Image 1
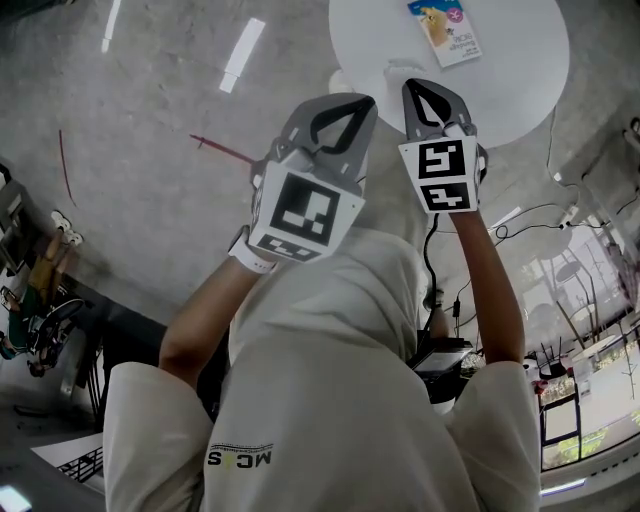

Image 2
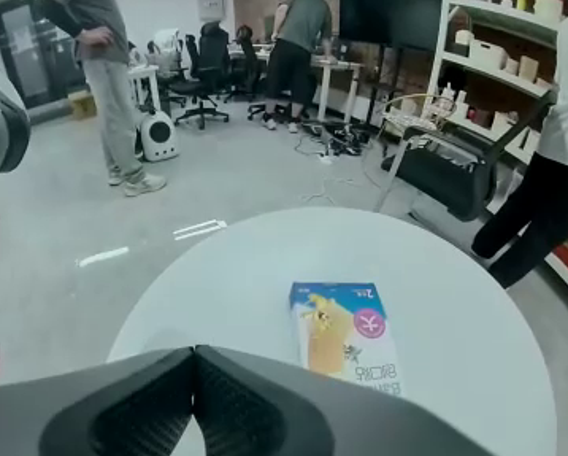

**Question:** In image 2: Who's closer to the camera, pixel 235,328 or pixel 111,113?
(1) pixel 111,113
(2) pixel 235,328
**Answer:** 2

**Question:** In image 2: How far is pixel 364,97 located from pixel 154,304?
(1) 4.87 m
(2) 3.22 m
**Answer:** 2

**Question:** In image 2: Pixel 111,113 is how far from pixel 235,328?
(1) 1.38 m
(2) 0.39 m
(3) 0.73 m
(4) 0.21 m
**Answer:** 1

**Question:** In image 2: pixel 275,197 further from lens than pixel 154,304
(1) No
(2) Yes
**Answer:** 2

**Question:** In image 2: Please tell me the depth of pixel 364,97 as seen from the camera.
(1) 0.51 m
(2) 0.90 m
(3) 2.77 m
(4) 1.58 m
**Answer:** 3

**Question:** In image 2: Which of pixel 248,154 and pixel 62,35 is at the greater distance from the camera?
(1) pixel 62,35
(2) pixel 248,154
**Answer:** 1

